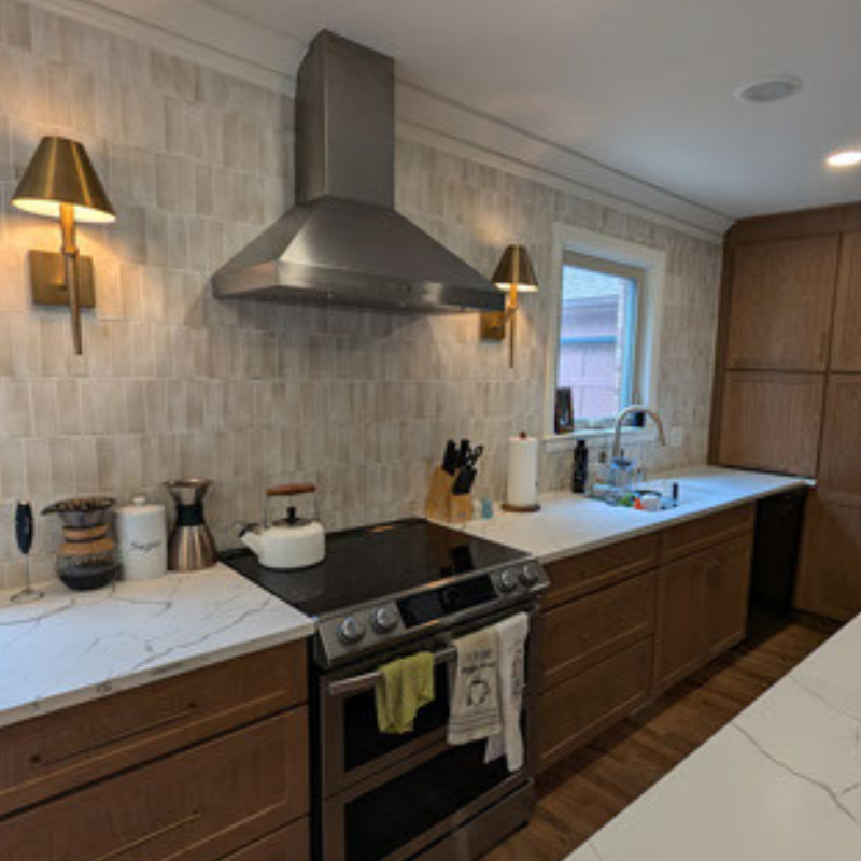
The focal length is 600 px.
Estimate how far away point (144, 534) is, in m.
1.530
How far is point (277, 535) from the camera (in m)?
1.676
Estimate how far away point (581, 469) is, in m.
2.840
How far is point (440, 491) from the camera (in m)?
2.227
